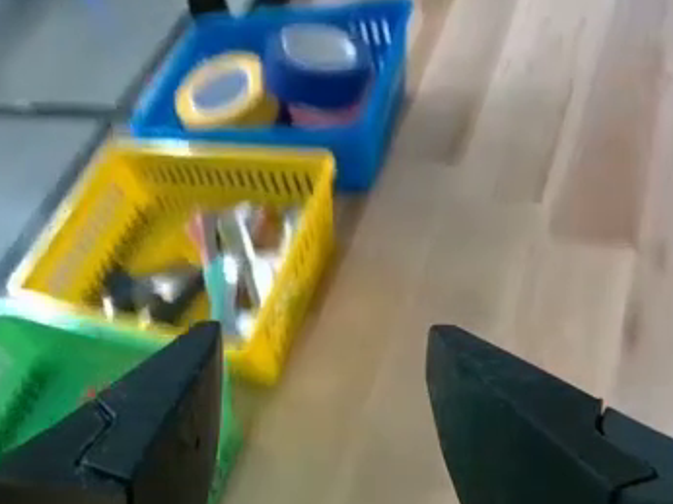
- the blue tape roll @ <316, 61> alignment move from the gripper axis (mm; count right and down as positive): 14, -37
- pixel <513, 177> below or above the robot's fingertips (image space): above
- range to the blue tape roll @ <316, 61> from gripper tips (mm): 273
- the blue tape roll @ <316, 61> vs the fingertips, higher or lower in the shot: higher
